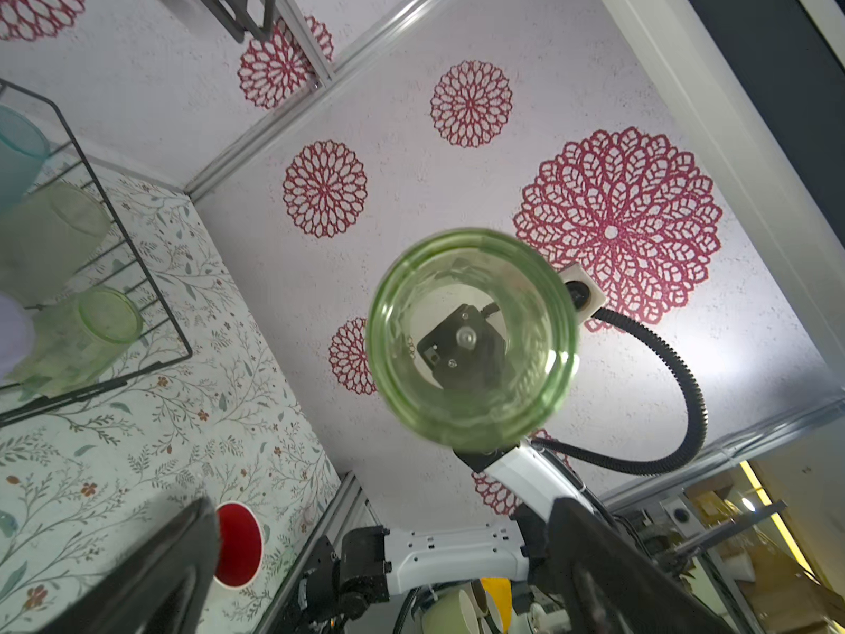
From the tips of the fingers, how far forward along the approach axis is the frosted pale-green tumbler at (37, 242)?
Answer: 28.2 cm from the fingertips.
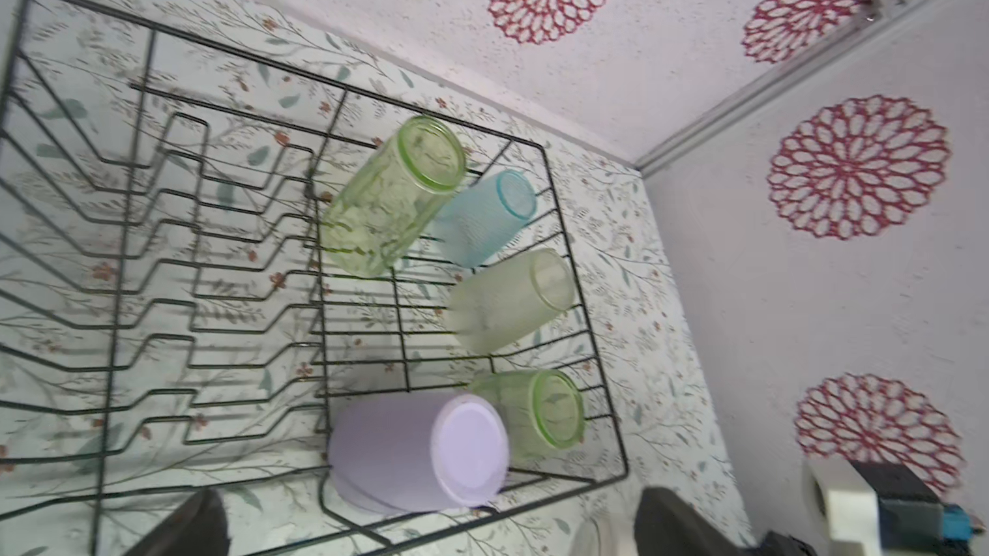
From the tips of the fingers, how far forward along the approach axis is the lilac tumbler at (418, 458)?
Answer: 12.5 cm from the fingertips.
